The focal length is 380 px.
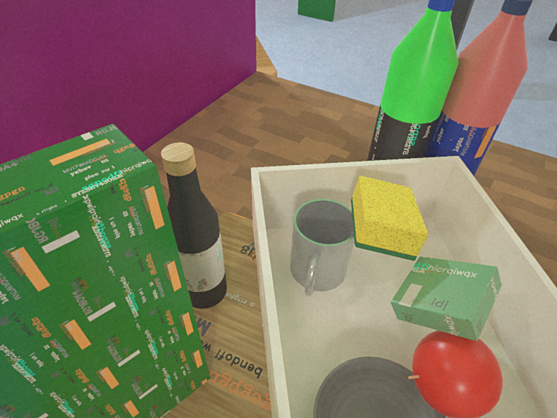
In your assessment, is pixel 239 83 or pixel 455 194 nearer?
pixel 455 194

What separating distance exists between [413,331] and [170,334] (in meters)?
0.309

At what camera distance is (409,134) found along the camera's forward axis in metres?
0.560

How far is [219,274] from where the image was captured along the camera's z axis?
0.474 metres

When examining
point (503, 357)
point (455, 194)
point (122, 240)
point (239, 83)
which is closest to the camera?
point (122, 240)

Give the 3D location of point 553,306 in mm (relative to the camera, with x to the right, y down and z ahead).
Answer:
(280, 99, 388)

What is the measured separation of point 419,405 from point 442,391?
7.4 cm

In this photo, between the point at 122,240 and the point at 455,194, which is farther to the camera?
the point at 455,194

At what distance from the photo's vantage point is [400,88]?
0.524m

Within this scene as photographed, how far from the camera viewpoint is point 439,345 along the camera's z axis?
363 millimetres

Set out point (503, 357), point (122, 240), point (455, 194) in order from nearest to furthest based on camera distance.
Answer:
1. point (122, 240)
2. point (503, 357)
3. point (455, 194)

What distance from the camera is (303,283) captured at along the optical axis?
1.707ft

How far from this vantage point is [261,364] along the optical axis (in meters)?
0.452

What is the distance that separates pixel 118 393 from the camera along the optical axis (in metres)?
0.325

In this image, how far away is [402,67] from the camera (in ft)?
1.666

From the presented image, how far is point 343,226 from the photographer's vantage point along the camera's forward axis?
0.523 m

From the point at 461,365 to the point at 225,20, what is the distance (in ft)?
2.562

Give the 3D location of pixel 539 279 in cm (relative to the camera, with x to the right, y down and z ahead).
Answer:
(27.6, 7.4, 40.4)

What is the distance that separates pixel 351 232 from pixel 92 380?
0.336 meters

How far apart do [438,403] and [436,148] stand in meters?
0.383

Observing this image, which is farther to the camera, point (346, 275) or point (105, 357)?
point (346, 275)

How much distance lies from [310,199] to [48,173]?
0.395 meters

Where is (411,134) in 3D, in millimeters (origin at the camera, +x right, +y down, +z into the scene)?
(196, -109, 561)
